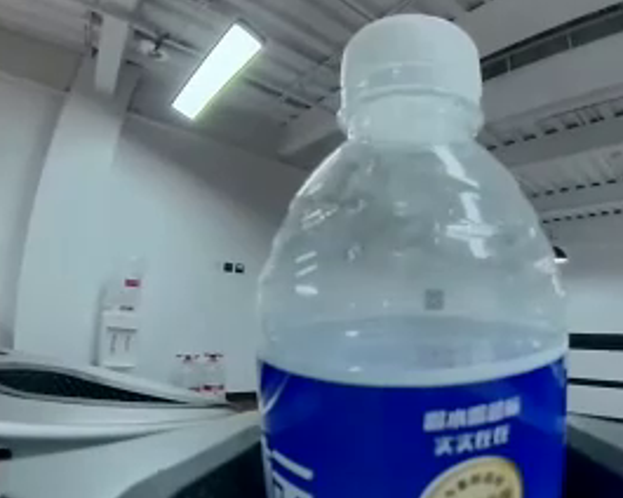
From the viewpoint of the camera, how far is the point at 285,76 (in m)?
2.766

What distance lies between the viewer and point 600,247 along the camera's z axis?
3.920 meters

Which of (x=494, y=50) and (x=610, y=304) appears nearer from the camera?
(x=494, y=50)

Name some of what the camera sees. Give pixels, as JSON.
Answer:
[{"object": "bottle", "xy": [410, 435]}]

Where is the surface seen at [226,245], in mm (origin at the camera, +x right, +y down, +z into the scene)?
(-795, -31, 3431)

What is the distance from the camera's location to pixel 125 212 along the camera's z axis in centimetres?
301.8

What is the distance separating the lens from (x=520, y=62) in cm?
175.3

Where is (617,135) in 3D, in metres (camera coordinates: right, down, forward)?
(2.550, -1.002, 2.192)

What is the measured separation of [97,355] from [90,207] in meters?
1.163

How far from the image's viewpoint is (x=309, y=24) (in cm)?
215.3

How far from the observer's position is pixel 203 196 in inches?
131.48

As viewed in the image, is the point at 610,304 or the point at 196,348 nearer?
the point at 196,348

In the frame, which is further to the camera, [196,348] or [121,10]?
[196,348]

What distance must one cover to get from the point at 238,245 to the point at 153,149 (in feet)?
3.784

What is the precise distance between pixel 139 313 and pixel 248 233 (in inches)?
47.36

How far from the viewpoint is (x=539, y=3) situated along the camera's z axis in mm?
1349

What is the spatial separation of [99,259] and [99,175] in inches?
26.42

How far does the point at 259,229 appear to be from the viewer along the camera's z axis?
3597 mm
